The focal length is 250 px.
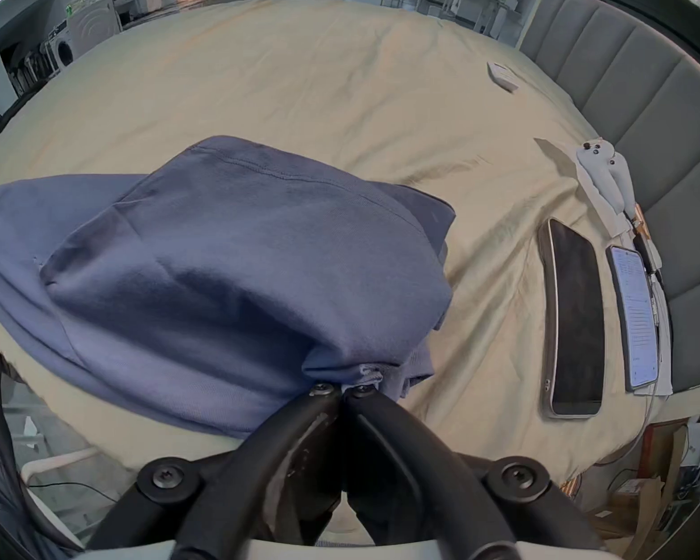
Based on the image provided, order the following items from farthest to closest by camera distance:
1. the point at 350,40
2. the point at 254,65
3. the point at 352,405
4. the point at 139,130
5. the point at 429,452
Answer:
the point at 350,40, the point at 254,65, the point at 139,130, the point at 352,405, the point at 429,452

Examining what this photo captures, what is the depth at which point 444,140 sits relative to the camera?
0.643 feet

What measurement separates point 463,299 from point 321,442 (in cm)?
10.9

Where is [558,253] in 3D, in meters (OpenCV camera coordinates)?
(0.173, -0.019, 0.164)

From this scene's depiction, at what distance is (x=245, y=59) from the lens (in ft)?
0.74

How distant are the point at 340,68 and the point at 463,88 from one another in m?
0.17

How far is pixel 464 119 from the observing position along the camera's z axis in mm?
219

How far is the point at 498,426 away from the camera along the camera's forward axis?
117 mm

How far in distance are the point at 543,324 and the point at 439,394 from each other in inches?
3.71

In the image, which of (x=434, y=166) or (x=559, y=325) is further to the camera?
(x=434, y=166)

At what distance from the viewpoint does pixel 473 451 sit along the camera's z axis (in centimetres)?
11.1

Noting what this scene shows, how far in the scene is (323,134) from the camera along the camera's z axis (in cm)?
17.9

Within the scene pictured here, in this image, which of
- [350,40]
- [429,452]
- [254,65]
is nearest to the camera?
[429,452]

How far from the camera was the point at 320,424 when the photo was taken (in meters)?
0.07

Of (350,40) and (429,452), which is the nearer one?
(429,452)

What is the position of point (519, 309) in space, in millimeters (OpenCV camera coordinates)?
(112, 21, 143)

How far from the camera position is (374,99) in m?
0.21

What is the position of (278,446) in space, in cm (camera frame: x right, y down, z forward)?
(-1.9, 4.6, 5.9)

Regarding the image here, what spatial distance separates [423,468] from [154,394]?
0.392 feet

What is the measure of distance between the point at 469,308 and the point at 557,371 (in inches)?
3.42

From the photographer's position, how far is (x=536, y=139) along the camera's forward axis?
0.774ft

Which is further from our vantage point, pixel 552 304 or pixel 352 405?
pixel 552 304

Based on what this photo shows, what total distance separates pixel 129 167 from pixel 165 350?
0.17 meters
